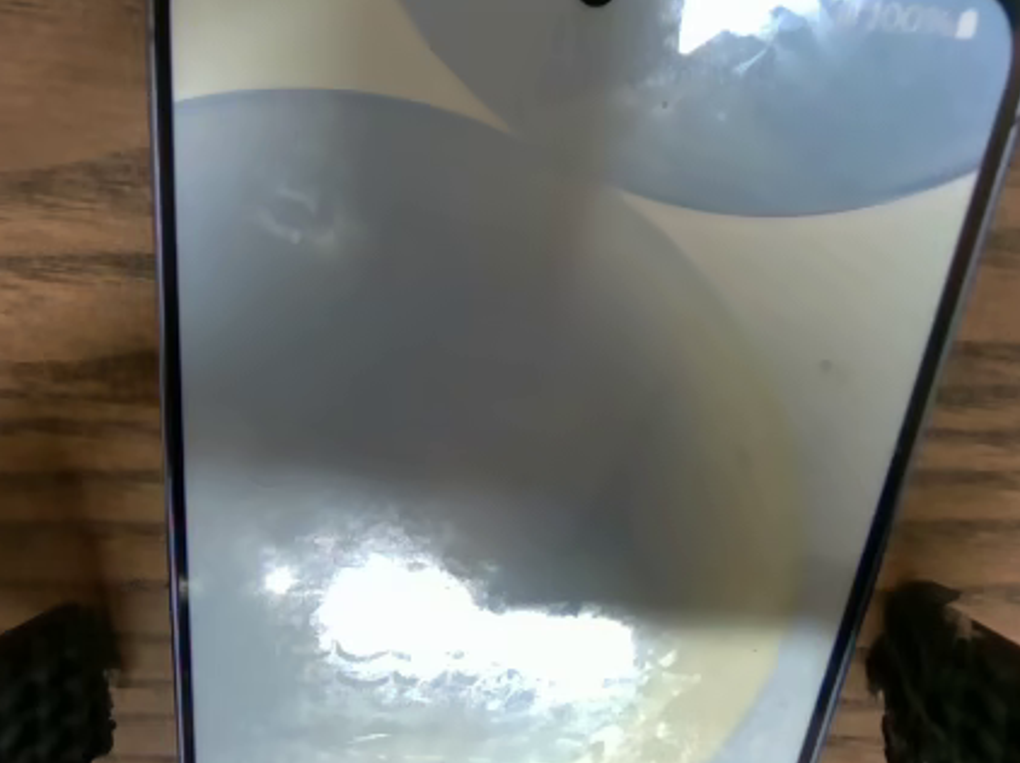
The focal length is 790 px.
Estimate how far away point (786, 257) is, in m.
0.077
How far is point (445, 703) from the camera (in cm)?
9.7
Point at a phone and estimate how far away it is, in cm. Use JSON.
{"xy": [578, 175], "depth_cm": 7.4}
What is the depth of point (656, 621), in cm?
9.2
